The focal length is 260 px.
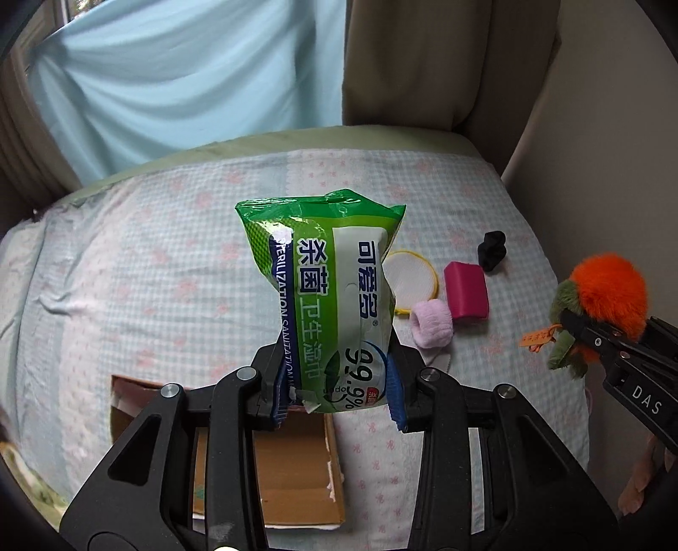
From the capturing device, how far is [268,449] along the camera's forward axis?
0.949 feet

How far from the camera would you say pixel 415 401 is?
0.069m

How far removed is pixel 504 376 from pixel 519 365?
0.037 meters

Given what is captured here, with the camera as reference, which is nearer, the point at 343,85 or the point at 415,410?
the point at 415,410

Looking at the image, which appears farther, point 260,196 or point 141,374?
point 260,196

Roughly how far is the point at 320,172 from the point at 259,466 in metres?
0.566

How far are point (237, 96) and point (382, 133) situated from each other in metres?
0.511

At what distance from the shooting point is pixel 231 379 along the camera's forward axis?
0.238 ft

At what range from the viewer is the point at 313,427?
0.311m

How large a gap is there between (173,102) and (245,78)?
0.274 m

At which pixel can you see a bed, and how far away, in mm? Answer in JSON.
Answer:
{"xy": [127, 263], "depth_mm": 436}

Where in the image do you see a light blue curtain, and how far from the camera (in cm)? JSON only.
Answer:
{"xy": [178, 85], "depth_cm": 60.1}

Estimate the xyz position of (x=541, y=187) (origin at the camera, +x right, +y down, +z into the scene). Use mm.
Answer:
(599, -211, 579)

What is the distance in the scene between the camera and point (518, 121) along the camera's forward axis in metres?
0.573

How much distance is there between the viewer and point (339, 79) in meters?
0.706

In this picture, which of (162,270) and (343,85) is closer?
(162,270)

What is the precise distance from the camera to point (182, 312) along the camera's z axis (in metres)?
0.393

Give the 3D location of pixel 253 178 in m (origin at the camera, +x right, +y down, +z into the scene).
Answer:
(-0.193, -0.182, 0.545)

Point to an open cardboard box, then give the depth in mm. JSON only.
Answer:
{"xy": [293, 479], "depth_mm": 264}

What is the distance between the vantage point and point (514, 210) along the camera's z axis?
0.508m
